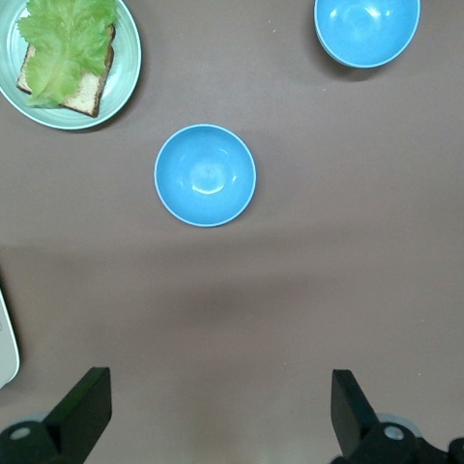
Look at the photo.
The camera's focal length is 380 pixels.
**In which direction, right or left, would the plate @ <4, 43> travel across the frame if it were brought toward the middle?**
Right

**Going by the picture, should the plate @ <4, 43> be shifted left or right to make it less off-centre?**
Right

